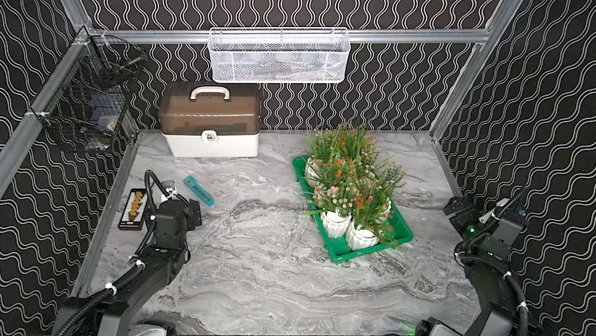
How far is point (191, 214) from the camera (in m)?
0.71
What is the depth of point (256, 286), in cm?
86.5
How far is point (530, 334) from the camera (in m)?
0.44
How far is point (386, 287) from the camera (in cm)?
86.4
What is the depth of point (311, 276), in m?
0.88
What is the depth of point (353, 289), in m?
0.86
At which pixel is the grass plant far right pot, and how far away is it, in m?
(369, 224), 0.885 m
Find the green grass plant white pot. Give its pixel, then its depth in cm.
(324, 149), 100.5 cm
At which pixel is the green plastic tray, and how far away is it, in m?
(397, 230), 0.950 m
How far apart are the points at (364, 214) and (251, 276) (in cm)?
35.6
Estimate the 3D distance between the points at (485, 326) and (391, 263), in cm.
47.9
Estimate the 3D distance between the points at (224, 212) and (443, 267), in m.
0.65
